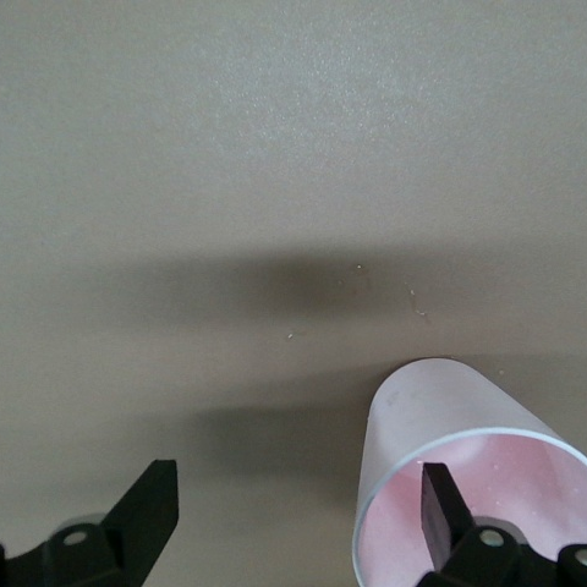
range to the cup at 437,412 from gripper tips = 5.3 centimetres
